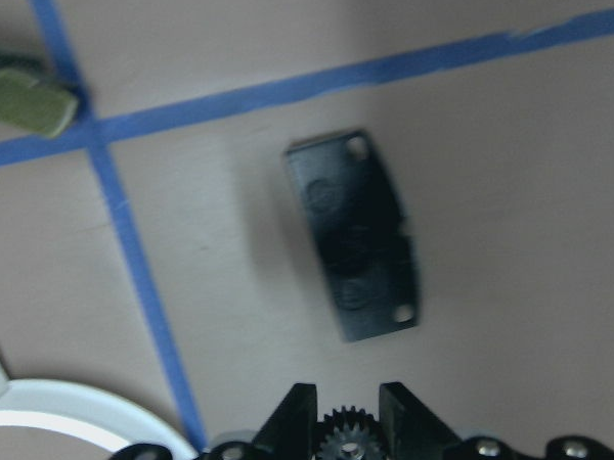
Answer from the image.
The estimated depth of the point at x=556, y=208 from the camera is 0.194 m.
In camera coordinates, the point at x=280, y=342 has a depth of 0.208 m.
The camera depth at the point at x=505, y=102 is 0.182 m.
The camera sees the point at x=459, y=428 at a depth of 0.222 m.
The direct distance between the point at x=511, y=38 and the point at x=159, y=318 works out to 0.180 m.
The camera is separated from the point at x=582, y=77 by 0.180 m.
The point at x=511, y=38 and the point at x=159, y=318 differ in depth, and the closer of them is the point at x=511, y=38.
